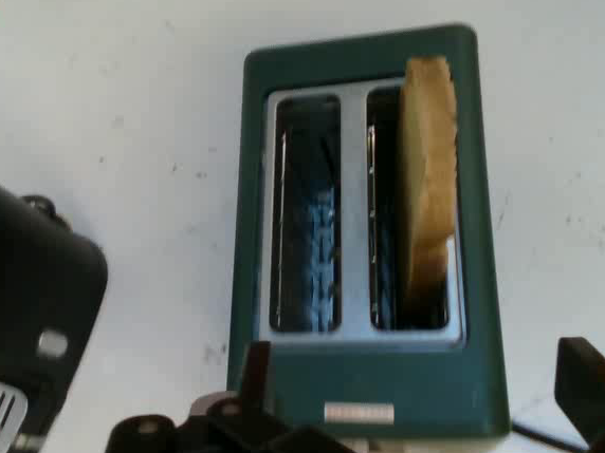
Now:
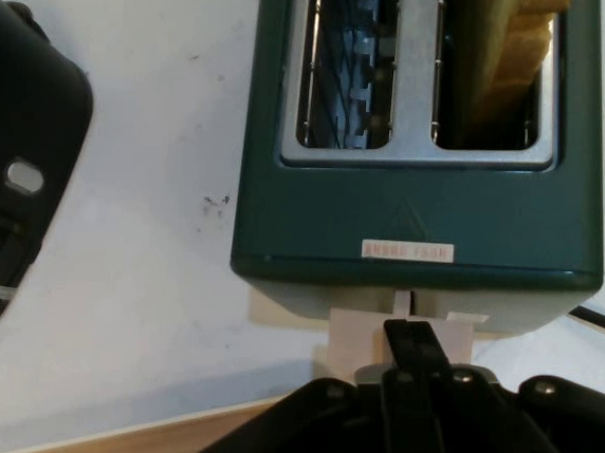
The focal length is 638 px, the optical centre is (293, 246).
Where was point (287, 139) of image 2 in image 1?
[262, 326]
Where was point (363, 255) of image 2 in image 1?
[325, 418]
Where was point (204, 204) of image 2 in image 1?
[205, 353]
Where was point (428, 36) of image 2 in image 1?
[365, 243]
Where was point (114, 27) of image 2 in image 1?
[125, 205]
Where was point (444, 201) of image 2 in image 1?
[384, 372]
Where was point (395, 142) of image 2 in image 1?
[344, 326]
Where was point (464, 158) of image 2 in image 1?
[396, 338]
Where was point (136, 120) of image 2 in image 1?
[145, 282]
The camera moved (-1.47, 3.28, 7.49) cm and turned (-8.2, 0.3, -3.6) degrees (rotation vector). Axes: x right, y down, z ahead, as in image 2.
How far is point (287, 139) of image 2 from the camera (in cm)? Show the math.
Match in image 1: (262, 326)
Lens distortion: small
Without the rotation = (262, 326) rotated by (8.2, -0.3, 3.6) degrees = (257, 232)
Parallax in y = 232 - 139 = 93 px
Pixels from centre = 232 - 246 = -14 px
Depth = (focal length * move down - pixels from centre * move ahead) / parallax = (638 * 3.28 - (-14) * 7.49) / 93 = (2092.64 - (-104.86)) / 93 = 2197.5 / 93 = 23.6 cm
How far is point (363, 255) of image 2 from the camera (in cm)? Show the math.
Match in image 1: (325, 418)
Lens distortion: small
Without the rotation = (325, 418) rotated by (8.2, -0.3, 3.6) degrees = (313, 325)
Parallax in y = 325 - 255 = 70 px
Pixels from centre = 325 - 246 = 79 px
Depth = (focal length * move down - pixels from centre * move ahead) / parallax = (638 * 3.28 - 79 * 7.49) / 70 = (2092.64 - 591.71) / 70 = 1500.93 / 70 = 21.4 cm
